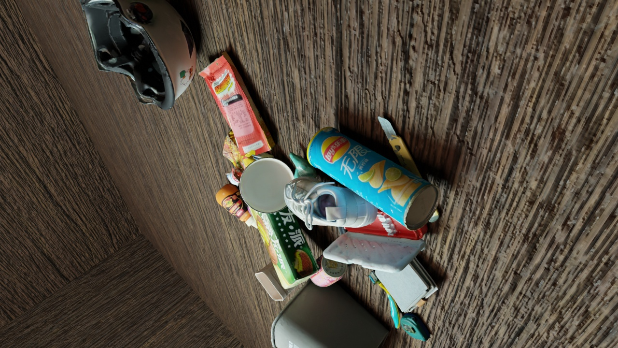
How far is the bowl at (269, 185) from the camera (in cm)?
94.0
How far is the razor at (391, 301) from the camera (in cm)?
90.5
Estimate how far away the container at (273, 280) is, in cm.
117.2
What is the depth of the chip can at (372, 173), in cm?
65.3
